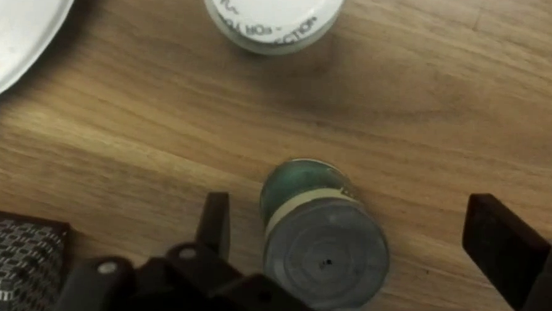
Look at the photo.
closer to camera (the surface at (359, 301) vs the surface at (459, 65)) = The surface at (359, 301)
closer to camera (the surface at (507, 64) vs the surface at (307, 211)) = The surface at (307, 211)
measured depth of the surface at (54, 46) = 200 mm
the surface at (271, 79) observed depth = 208 mm
